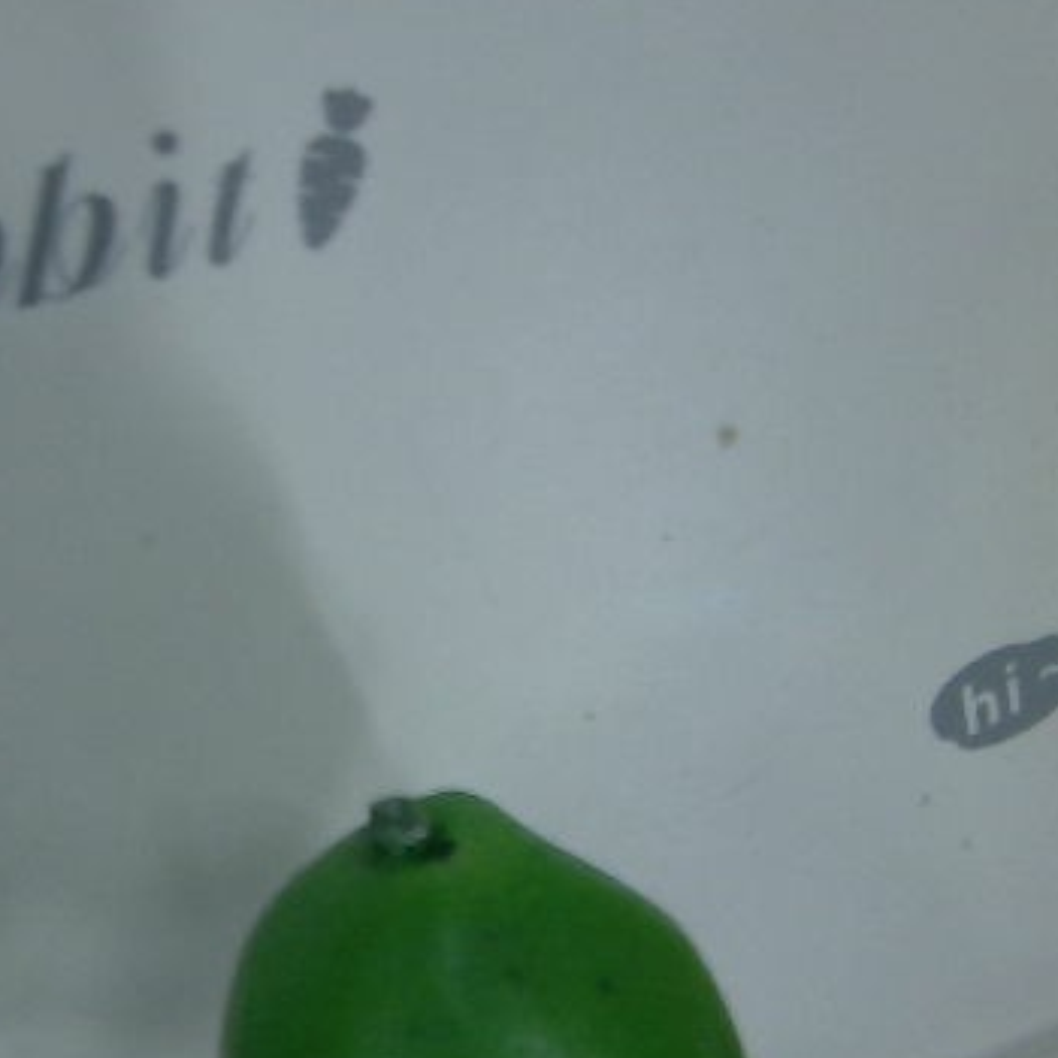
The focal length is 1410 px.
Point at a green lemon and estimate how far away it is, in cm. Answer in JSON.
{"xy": [445, 986], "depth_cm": 12.4}
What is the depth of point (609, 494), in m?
0.17
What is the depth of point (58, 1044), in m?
0.17
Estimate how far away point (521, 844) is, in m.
0.14
